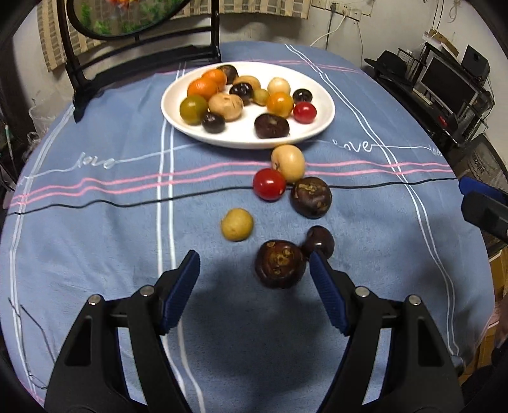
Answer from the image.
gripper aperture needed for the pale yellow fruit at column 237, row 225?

around 28 mm

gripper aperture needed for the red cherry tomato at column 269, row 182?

around 31 mm

